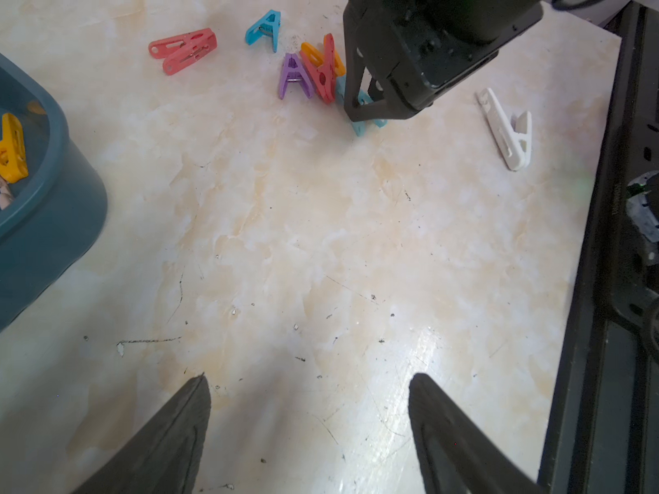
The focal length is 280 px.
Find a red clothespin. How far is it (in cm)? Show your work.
Location: (183, 48)
Endpoints: (159, 58), (217, 44)
Size in the image = √((217 - 159)² + (58 - 44)²) = 60 px
Actual size ≈ 5.2 cm
Distance from the camera = focal length · actual size / size in the image = 280 · 5.2 / 60 = 24.3 cm
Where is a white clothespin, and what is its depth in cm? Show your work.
Location: (515, 139)
Endpoints: (492, 133), (531, 116)
Size in the image = √((531 - 492)² + (133 - 116)²) = 43 px
Actual size ≈ 3.5 cm
Distance from the camera = focal length · actual size / size in the image = 280 · 3.5 / 43 = 22.8 cm
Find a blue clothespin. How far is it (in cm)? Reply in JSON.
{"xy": [267, 26], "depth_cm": 26.3}
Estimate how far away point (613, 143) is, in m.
0.260
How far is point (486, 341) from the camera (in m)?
0.183
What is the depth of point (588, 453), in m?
0.161
